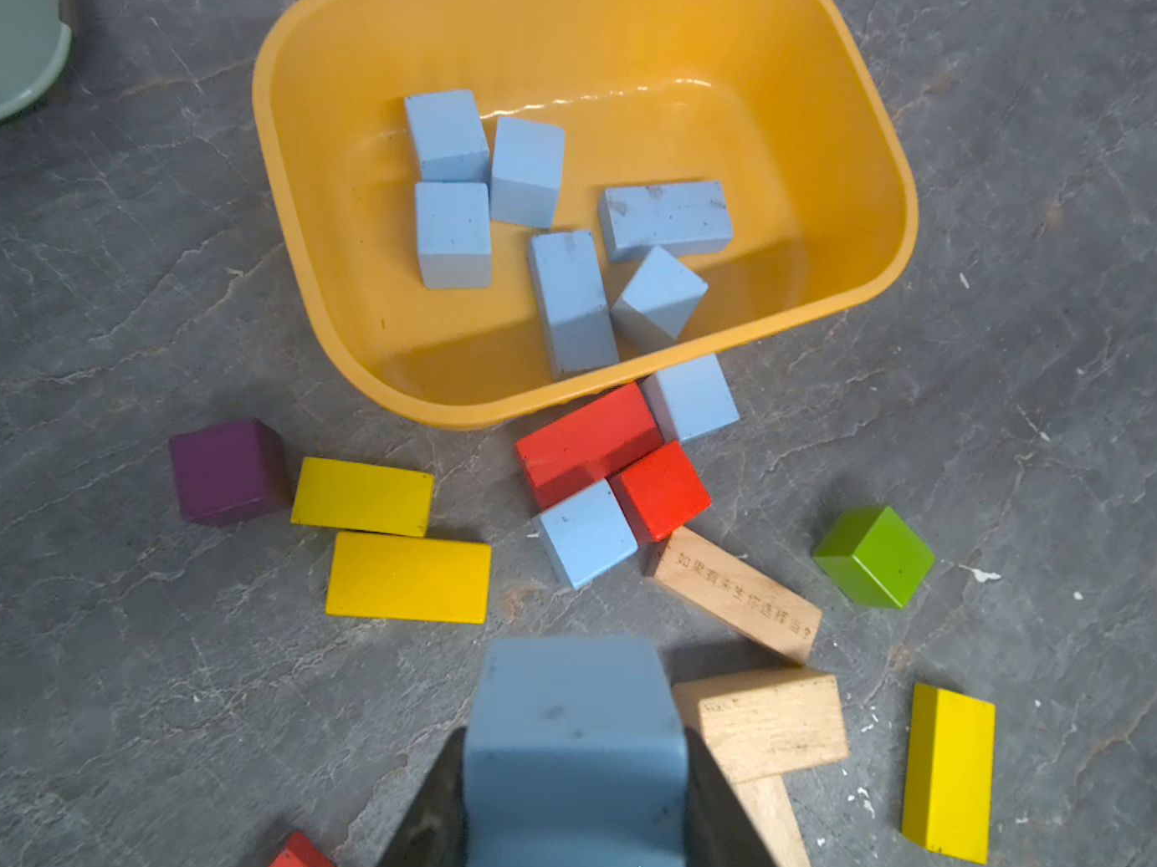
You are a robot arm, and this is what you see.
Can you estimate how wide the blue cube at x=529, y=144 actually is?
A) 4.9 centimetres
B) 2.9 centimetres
B
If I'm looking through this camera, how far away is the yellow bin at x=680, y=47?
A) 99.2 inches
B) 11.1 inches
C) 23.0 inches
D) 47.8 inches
B
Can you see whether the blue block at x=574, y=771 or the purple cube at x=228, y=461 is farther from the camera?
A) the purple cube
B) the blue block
A
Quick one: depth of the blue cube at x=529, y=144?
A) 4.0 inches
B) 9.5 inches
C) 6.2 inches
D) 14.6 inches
B
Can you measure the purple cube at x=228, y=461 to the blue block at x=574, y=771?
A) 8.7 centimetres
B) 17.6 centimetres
B
